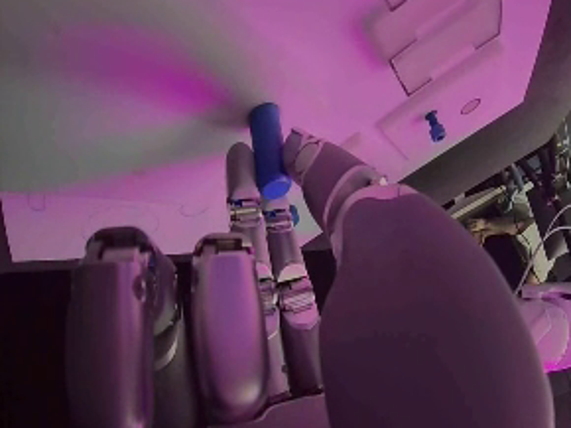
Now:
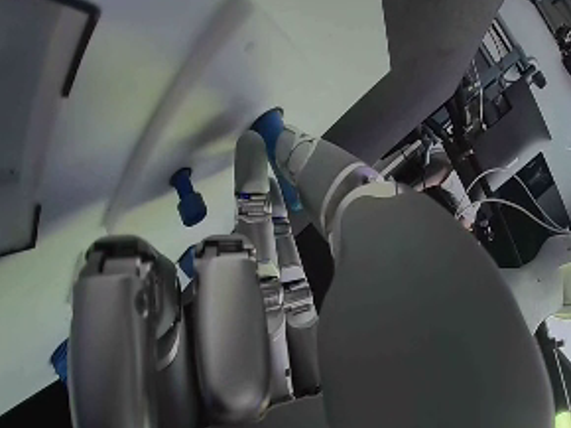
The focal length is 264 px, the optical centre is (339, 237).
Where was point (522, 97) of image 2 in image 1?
out of view
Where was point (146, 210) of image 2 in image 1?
[404, 125]
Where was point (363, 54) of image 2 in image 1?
[515, 86]
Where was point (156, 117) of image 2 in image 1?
[448, 75]
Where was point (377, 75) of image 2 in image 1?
[514, 104]
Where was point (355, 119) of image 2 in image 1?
[490, 132]
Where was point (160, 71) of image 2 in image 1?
[463, 56]
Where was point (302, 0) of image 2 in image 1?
[510, 50]
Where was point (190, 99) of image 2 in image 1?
[464, 75]
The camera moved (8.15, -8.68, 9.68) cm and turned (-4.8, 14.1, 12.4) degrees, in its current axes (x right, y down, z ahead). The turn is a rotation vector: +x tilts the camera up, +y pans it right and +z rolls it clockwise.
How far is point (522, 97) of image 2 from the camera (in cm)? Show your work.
Match in image 1: out of view, so can't triangulate
Depth ≈ 118.1 cm
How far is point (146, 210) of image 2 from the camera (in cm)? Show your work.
Match in image 1: (404, 125)
Lens distortion: too large to triangulate
Depth ≈ 11.3 cm
